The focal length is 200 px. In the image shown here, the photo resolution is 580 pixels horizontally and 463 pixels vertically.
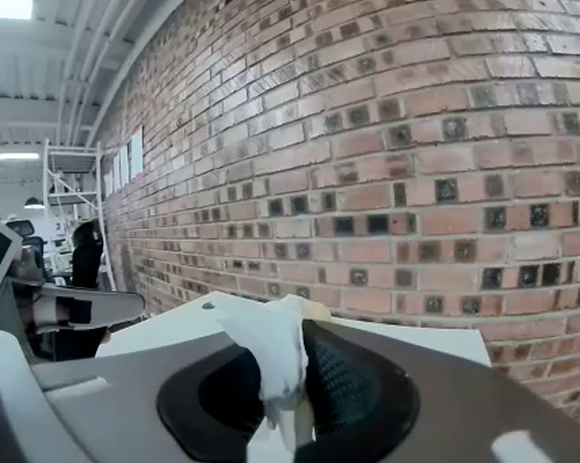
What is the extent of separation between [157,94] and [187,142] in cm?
51.5

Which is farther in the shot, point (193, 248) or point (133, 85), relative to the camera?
point (133, 85)

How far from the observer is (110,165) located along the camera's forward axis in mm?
1510

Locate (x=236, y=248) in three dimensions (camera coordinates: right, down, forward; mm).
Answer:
(-177, 57, 663)

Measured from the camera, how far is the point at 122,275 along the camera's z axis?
63.26 inches

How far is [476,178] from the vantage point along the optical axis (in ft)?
0.985

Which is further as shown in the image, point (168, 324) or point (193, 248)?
point (193, 248)

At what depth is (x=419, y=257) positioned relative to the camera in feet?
1.250

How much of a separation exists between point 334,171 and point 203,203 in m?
0.508

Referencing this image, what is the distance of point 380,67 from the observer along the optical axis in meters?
0.353

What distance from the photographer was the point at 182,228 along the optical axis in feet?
2.752

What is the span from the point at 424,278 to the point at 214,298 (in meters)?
0.632

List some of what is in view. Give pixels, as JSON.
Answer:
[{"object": "tissue", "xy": [278, 347]}, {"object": "table", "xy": [399, 336]}]

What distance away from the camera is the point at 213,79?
2.053ft

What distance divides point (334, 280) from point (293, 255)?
5.03 inches

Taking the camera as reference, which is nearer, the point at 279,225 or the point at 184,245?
the point at 279,225

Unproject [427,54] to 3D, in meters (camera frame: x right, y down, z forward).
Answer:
(0.292, -0.372, 0.294)

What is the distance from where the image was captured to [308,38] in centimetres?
42.2
